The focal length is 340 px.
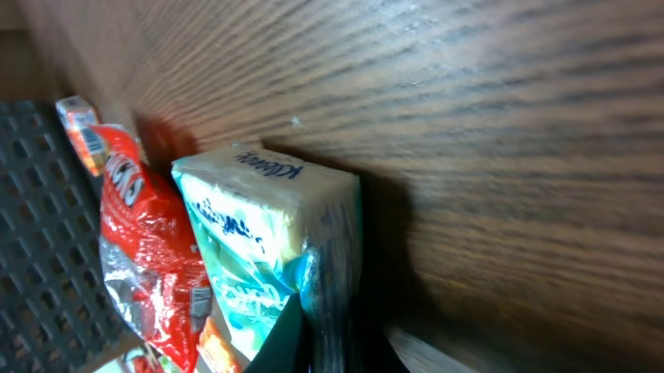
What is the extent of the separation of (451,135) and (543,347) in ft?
0.138

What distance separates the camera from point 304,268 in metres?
0.075

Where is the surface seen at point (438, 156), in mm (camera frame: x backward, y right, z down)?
(-62, 20, -5)

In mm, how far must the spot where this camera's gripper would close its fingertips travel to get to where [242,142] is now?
64

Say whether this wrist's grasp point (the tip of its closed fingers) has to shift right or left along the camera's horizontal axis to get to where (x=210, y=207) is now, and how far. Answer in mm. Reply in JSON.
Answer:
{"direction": "left", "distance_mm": 34}

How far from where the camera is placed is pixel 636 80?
0.038 m

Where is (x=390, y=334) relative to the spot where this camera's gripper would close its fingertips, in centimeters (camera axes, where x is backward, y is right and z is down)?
(-0.1, 1.8, 0.8)

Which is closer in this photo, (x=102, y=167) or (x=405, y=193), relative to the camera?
(x=405, y=193)

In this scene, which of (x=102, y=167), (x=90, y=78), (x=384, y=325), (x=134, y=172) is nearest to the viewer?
(x=384, y=325)

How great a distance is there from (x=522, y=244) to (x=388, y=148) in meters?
0.030

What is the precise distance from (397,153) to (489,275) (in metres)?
0.029

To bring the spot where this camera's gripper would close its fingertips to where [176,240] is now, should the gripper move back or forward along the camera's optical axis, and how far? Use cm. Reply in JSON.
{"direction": "forward", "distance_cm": 9.3}

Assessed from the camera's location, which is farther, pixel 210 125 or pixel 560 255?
pixel 210 125

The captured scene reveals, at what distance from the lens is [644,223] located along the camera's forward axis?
4.3cm

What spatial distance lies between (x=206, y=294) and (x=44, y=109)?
0.358 m

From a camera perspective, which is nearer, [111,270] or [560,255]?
[560,255]

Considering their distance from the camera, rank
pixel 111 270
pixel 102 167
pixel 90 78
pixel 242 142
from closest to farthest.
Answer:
pixel 242 142
pixel 111 270
pixel 90 78
pixel 102 167

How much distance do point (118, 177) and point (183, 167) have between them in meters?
0.117

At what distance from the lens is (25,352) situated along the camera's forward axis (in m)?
0.395

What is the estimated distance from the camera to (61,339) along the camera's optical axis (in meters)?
0.419

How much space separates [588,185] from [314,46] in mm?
57

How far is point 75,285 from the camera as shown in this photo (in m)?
0.424

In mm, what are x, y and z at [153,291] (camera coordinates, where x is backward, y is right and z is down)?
(-209, -110, 66)

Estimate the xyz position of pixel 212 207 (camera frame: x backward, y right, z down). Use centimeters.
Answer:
(-9.6, -3.3, 0.6)

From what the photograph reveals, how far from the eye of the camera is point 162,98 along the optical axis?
0.168 meters

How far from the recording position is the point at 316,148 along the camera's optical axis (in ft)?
0.289

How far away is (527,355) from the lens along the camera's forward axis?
6.4 centimetres
